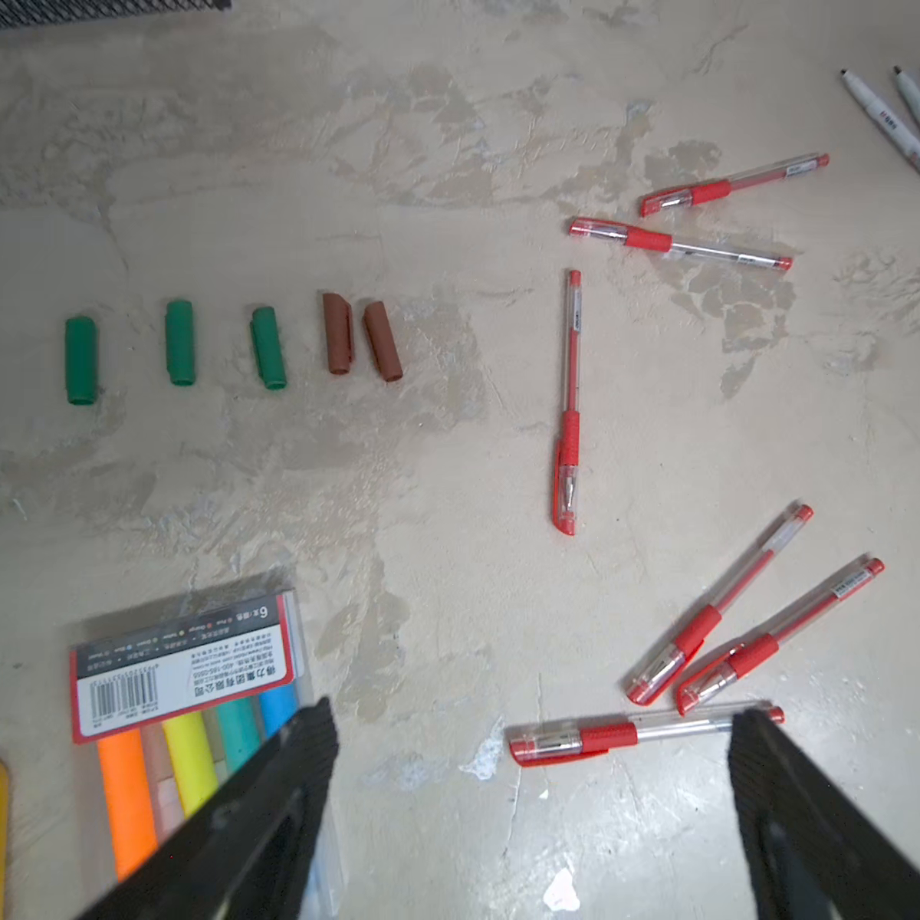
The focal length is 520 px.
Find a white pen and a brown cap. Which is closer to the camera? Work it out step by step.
White pen: at (874, 106), depth ≈ 37.7 cm
Brown cap: at (378, 327), depth ≈ 28.6 cm
Compare the depths: 28.6 < 37.7
Closer to the camera: brown cap
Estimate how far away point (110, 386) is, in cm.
26.9
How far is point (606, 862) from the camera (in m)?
0.256
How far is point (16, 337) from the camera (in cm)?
26.8
